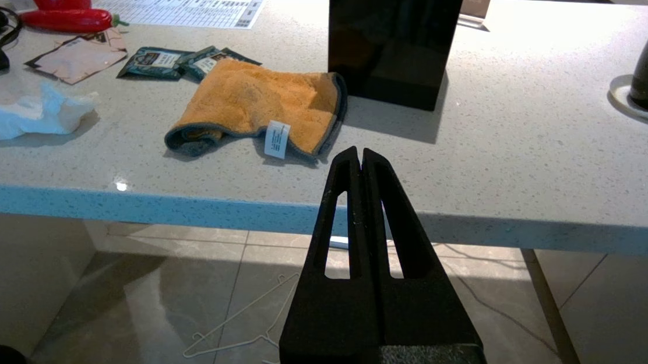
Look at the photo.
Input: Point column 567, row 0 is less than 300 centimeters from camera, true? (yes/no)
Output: yes
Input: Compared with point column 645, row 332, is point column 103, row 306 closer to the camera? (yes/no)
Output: no
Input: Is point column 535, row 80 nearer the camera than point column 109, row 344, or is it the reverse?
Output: point column 535, row 80
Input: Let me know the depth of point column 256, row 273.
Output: 131 centimeters
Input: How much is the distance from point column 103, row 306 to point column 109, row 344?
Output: 14 centimeters
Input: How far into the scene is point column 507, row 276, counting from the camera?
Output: 130 centimeters
